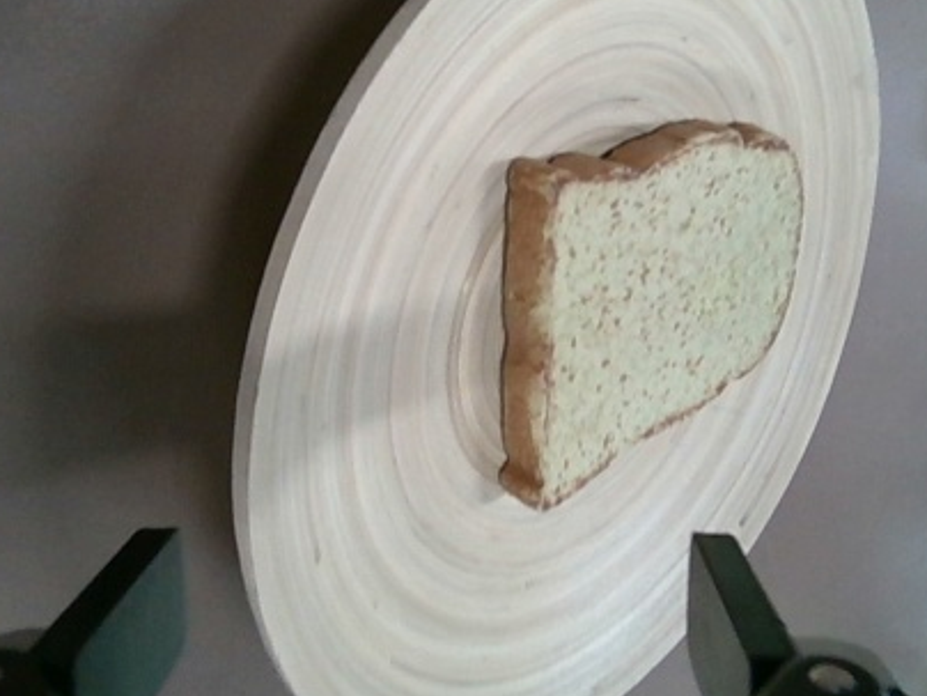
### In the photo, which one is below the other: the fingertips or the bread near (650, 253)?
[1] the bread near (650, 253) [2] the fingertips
2

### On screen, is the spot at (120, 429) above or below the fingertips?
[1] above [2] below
1

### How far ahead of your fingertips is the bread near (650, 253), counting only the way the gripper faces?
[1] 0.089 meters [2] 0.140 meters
2

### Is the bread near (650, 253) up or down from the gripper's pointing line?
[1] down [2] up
2

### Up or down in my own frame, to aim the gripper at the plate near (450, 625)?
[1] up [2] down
2

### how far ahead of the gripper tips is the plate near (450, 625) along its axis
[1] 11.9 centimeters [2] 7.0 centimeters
1

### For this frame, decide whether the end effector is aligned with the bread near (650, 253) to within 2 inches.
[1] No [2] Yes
1

